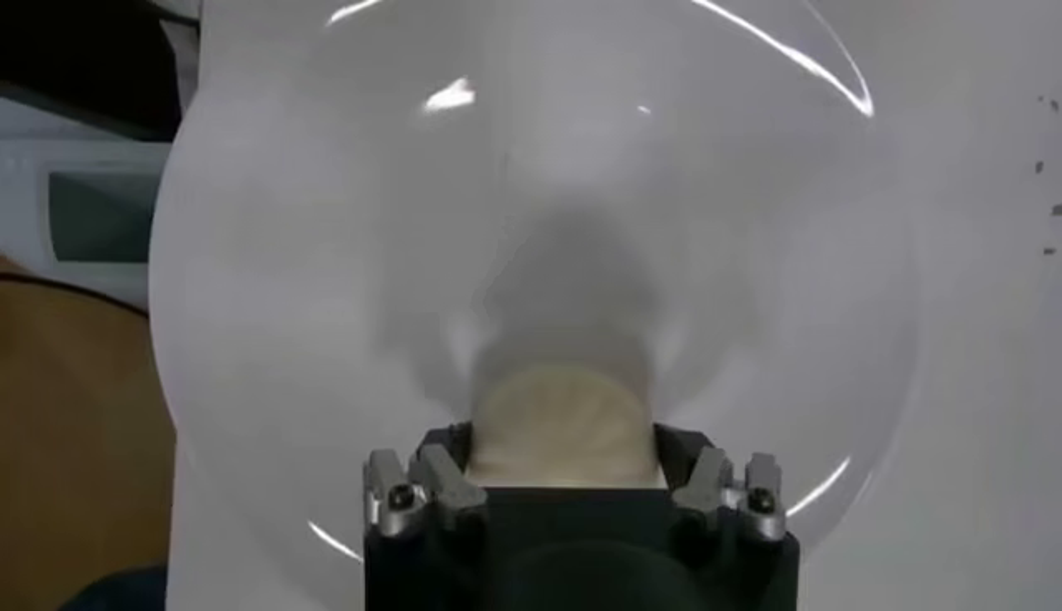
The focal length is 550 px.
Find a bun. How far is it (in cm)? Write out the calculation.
Location: (563, 424)
Endpoints: (473, 426), (652, 426)
Size in pixels = 652 - 473 = 179 px
True size ≈ 7.6 cm
Depth = focal length × true size / size in pixels = 550 × 7.6 / 179 = 23.4 cm
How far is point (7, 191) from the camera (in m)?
0.745
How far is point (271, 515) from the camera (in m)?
0.224
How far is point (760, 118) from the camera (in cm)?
24.1
